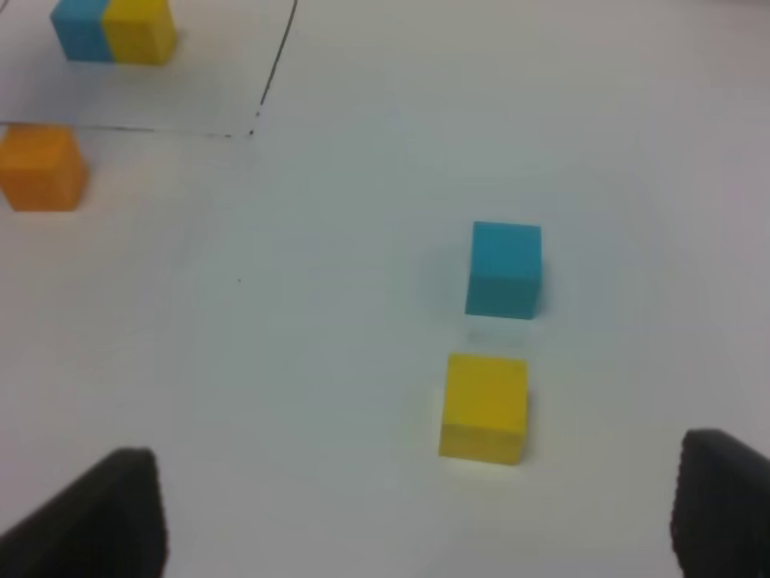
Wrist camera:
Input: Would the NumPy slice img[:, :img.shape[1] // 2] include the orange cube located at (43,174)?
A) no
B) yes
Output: B
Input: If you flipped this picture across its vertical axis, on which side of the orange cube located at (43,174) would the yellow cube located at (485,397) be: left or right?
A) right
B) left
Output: B
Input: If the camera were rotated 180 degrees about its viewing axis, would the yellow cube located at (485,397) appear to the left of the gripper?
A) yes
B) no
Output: A
